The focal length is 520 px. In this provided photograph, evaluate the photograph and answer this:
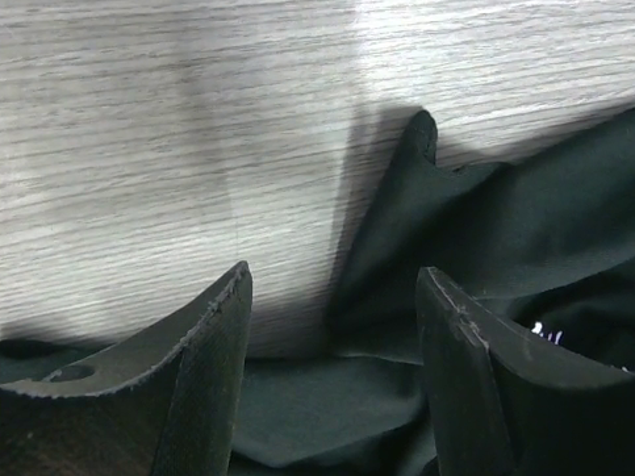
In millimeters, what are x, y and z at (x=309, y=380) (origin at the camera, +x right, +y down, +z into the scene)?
(-2, 48, 176)

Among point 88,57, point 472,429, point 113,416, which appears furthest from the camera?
point 88,57

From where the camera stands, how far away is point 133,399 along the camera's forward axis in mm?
67

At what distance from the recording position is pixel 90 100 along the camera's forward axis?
0.443ft

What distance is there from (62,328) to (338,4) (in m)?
0.13

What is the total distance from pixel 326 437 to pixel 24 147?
13.6cm

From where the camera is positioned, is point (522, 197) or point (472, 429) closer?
point (472, 429)

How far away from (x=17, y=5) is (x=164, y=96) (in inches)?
1.48

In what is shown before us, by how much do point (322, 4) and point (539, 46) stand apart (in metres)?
0.07

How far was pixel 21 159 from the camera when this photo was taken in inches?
5.47

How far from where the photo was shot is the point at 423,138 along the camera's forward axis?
0.513ft

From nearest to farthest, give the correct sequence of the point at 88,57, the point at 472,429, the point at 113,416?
the point at 113,416, the point at 472,429, the point at 88,57

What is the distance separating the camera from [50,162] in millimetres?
141

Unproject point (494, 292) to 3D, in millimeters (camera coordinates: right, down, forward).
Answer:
(57, 18, 164)

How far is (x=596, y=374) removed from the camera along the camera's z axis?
66 mm

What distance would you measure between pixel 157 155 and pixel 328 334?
85 millimetres

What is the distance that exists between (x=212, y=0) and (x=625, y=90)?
0.491 ft

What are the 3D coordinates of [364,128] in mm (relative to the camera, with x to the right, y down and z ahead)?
(15, -35, 161)

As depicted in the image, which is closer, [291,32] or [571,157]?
[291,32]

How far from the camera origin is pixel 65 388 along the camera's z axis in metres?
0.07

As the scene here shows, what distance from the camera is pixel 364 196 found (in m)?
0.17

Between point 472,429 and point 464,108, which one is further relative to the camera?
point 464,108

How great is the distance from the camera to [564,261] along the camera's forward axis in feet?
0.56
